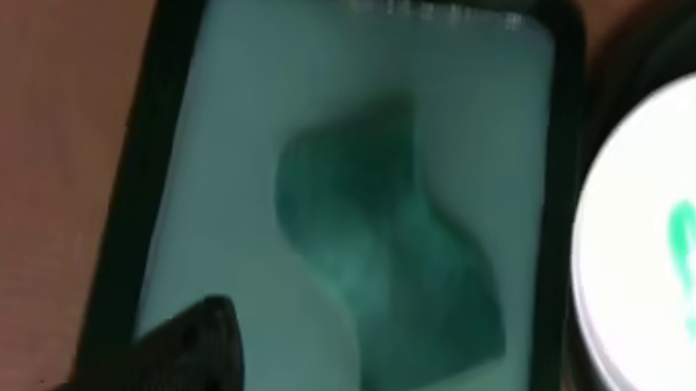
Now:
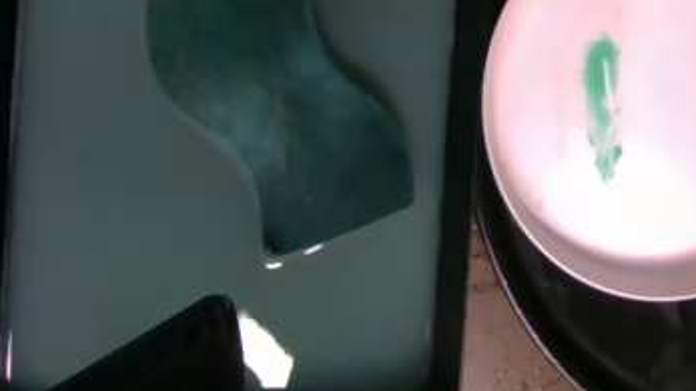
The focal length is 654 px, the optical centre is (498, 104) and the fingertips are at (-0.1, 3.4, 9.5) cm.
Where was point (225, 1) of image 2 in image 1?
[347, 155]
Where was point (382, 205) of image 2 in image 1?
[474, 354]
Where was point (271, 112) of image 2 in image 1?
[377, 259]
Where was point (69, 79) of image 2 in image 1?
[204, 223]
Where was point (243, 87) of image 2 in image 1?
[355, 235]
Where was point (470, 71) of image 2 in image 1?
[559, 226]
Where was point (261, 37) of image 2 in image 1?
[374, 188]
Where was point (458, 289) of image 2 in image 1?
out of view
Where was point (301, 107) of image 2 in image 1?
[406, 256]
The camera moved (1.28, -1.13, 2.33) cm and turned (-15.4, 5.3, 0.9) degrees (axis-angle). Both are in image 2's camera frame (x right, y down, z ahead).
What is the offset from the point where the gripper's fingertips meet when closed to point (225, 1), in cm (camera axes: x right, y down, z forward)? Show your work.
In image 1: (347, 155)
Lens distortion: small
Without the rotation = (347, 155) rotated by (15.4, -5.3, -0.9) degrees = (278, -21)
Shift in x = 278 - 225 = 53 px
Pixels from centre = 278 - 498 = -220 px
Depth = (focal length * move right - pixels from centre * move ahead) / shift = (654 * 1.28 - (-220) * 2.33) / 53 = (837.12 - (-512.6)) / 53 = 1349.72 / 53 = 25.5 cm
Right of the camera = (x - centre x) * depth / focal length = (225 - 498) * 25.5 / 654 = -10.6 cm
Down from the camera = (y - centre y) * depth / focal length = (1 - 104) * 25.5 / 654 = -4.0 cm
From the fingertips = (right, down, depth) - fingertips = (-10.6, -4.0, 25.5) - (-0.1, 3.4, 9.5) = (-10.5, -7.4, 16.0) cm
Is that point where the fingertips would close? no
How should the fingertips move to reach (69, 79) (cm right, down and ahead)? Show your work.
In image 1: (204, 223)
Lens distortion: small
Without the rotation = (204, 223) rotated by (15.4, -5.3, -0.9) degrees = (133, 52)
Shift in x = 133 - 69 = 64 px
Pixels from centre = 133 - 498 = -365 px
Depth = (focal length * move right - pixels from centre * move ahead) / shift = (654 * 1.28 - (-365) * 2.33) / 64 = (837.12 - (-850.45)) / 64 = 1687.57 / 64 = 26.4 cm
Right of the camera: about -17.5 cm
Down from the camera: about -1.0 cm
From the fingertips = (right, down, depth) - fingertips = (-17.5, -1.0, 26.4) - (-0.1, 3.4, 9.5) = (-17.4, -4.4, 16.9) cm
Is that point where the fingertips would close? no
